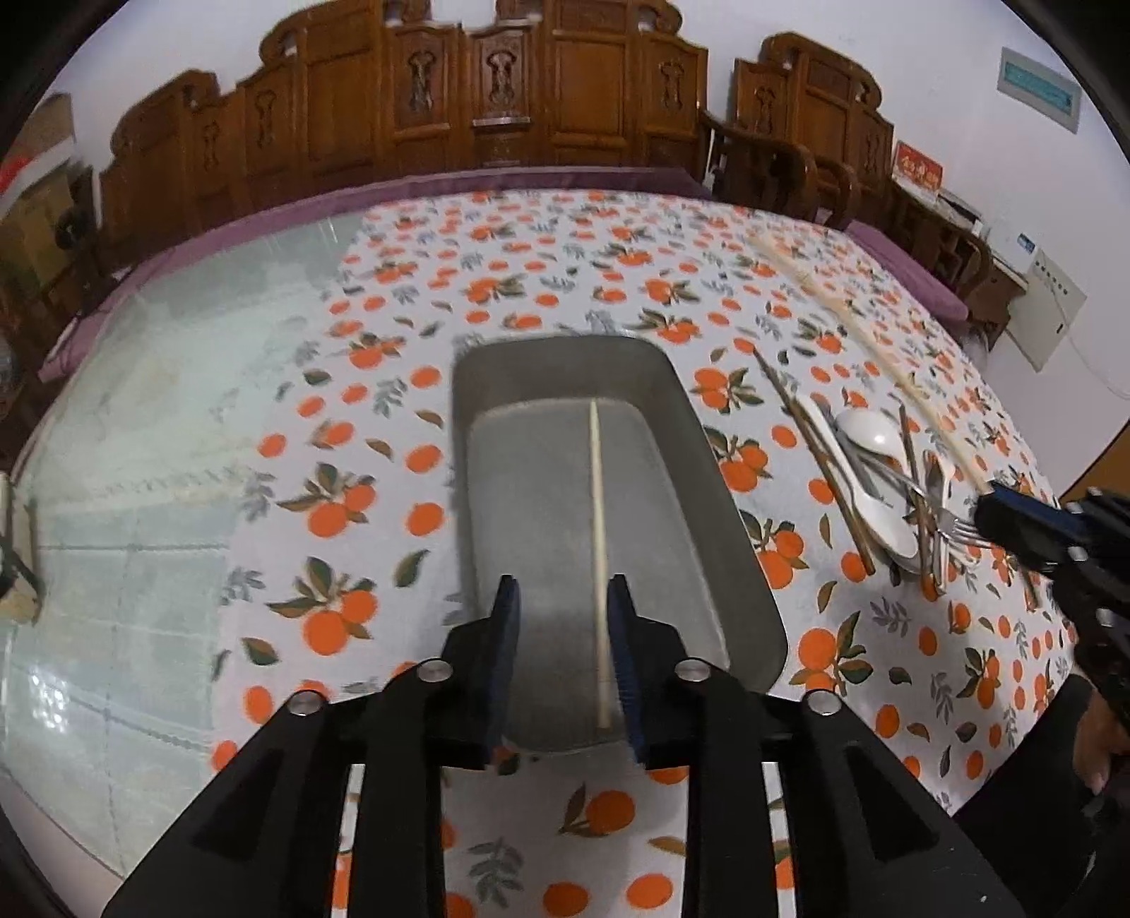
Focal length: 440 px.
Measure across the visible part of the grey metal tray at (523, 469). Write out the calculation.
Real span ≈ 13.6 cm
Edge pixels: (461, 567), (728, 491)
Span in the image = √((728 - 461)² + (567 - 491)²) = 278 px
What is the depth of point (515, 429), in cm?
26.6
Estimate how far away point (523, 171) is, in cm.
92.0
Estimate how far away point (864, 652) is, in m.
0.195
